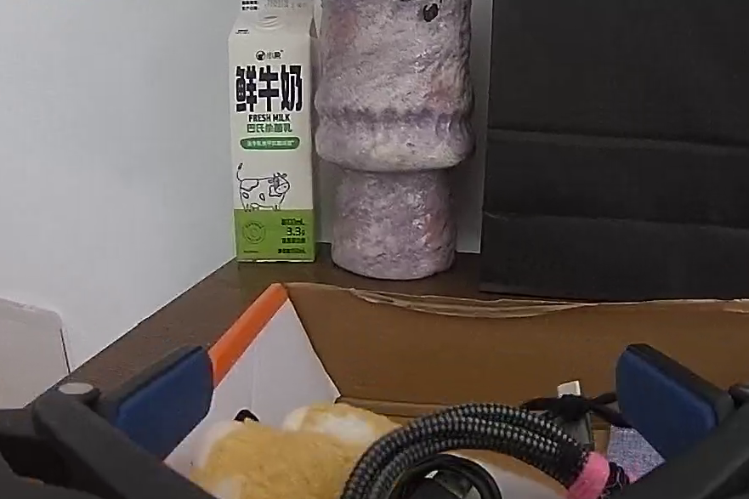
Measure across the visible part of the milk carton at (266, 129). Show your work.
True size ≈ 7.1 cm
Opposite edges: (232, 130), (311, 129)
Size in the image = √((311 − 232)² + (130 − 129)²) = 79 px
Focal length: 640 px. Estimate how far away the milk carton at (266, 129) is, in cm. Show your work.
Distance = focal length × true size ÷ size in the image = 640 × 7.1 ÷ 79 = 57.5 cm
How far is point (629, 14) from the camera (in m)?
0.451
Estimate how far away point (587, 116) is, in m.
0.469
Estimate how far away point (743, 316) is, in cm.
29.0
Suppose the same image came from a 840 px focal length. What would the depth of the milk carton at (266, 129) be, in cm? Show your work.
Distance = focal length × true size ÷ size in the image = 840 × 7.1 ÷ 79 = 75.5 cm
